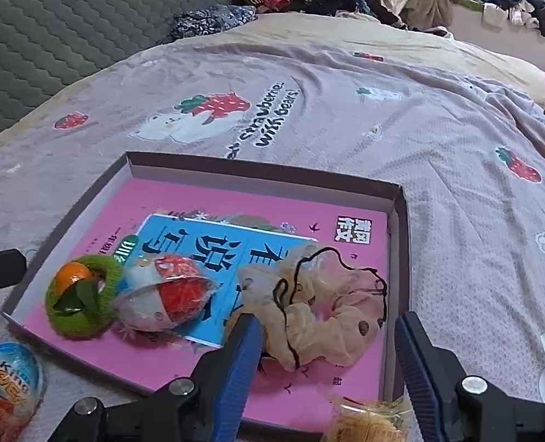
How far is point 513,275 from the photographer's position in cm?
24.0

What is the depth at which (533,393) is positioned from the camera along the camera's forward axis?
0.522 feet

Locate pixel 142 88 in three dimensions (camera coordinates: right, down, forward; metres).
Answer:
(-0.252, -0.246, 0.571)

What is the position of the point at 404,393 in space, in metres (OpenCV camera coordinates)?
(0.068, 0.092, 0.153)

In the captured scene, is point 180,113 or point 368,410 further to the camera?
point 180,113

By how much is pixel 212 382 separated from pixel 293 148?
0.34m

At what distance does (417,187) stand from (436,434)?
0.32 meters

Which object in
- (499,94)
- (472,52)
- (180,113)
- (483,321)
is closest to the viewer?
(483,321)

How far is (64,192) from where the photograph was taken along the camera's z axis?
1.153 feet

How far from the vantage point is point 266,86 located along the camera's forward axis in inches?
21.54

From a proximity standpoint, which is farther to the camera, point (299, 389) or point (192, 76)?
point (192, 76)

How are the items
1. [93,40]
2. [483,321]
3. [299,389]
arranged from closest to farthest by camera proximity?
[299,389], [483,321], [93,40]

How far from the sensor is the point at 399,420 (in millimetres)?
121

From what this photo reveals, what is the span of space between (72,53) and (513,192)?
1021mm

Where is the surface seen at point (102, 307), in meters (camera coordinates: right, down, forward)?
(-0.126, 0.060, 0.220)

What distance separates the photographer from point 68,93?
629 mm

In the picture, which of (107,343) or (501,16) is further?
(501,16)

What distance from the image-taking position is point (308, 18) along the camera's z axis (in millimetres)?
1258

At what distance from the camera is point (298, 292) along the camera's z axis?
19.1 cm

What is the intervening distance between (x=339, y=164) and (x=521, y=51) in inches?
103.01

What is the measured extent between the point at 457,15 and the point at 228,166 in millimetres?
2532

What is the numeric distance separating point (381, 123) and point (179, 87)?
0.36 meters

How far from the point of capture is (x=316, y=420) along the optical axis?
0.17 metres
